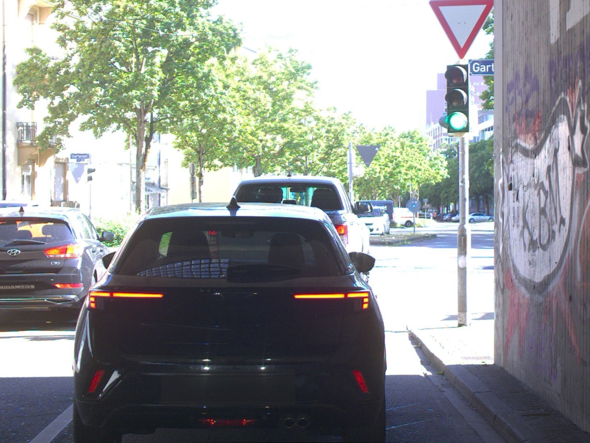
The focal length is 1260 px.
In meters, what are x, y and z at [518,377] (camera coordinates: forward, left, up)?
(10.71, -1.90, -1.31)

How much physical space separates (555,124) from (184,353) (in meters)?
3.95

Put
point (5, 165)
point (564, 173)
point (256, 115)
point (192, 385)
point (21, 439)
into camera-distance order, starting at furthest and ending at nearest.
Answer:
1. point (256, 115)
2. point (5, 165)
3. point (564, 173)
4. point (21, 439)
5. point (192, 385)

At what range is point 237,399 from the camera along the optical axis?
650cm

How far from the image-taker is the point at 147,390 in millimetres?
6525

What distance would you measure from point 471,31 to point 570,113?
256 inches

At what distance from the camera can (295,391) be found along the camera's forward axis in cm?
664

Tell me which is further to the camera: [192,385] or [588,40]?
[588,40]

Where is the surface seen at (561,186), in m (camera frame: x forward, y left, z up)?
(9.00, -1.90, 0.24)

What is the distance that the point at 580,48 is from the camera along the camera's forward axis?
8452 mm

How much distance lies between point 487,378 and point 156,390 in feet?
16.0

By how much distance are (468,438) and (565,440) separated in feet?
2.44

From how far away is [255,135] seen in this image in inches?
2596

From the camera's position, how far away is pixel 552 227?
30.8 ft

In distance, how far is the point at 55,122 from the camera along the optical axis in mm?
60561

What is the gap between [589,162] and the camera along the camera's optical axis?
27.0 feet

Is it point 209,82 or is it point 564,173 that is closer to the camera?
point 564,173

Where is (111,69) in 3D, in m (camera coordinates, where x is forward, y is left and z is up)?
(55.53, 8.06, 6.62)

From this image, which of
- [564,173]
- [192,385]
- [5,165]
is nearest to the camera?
[192,385]

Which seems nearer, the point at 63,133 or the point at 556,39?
the point at 556,39

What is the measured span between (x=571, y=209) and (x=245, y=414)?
3.38 metres

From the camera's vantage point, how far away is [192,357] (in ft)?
21.5

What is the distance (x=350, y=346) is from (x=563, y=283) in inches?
109
